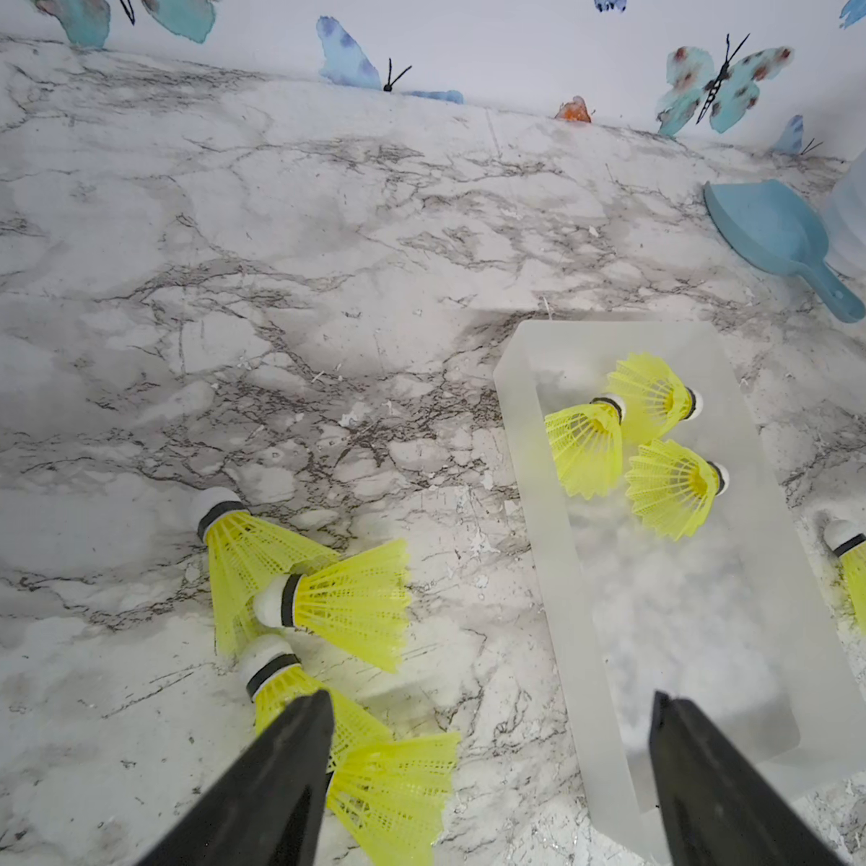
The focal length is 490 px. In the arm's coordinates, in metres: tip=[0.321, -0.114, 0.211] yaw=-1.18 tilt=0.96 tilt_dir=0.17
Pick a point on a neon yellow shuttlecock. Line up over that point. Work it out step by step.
Neon yellow shuttlecock: at (344, 602)
Spot straight below the gripper: (377, 704)
Gap right in the image ≈ -0.024 m
Gap up in the image ≈ 0.044 m
Image right, in the arm's axes = (cos(yaw), sin(yaw)) = (cos(-1.18), sin(-1.18)) = (0.381, -0.925)
Image up, in the arm's axes = (-sin(yaw), cos(yaw)) = (0.925, 0.381)
Move = gap right × image right + gap up × image up = -0.024 × (0.381, -0.925) + 0.044 × (0.925, 0.381) = (0.032, 0.039) m
New position = tip + move = (0.321, -0.114) + (0.032, 0.039) = (0.353, -0.075) m
Length of the move = √(0.032² + 0.039²) = 0.050 m
Lined up to begin with (within 0.02 m)? 0.050 ≥ 0.02, so no
